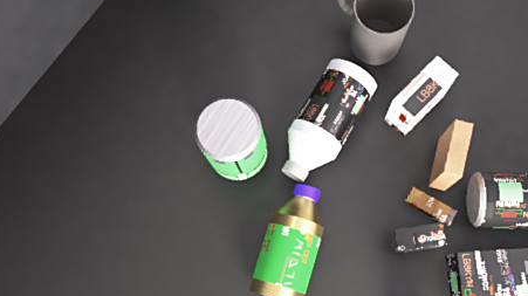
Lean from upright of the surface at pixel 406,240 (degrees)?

90°

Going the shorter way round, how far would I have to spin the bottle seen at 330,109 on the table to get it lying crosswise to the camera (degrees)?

59°

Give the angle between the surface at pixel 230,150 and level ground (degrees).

2°

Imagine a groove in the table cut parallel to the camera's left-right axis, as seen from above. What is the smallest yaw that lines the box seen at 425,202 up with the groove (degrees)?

30°

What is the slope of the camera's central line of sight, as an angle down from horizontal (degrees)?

75°

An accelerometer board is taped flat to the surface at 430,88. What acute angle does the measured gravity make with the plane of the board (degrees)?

90°

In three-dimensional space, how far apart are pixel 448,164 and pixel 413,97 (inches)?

3 inches

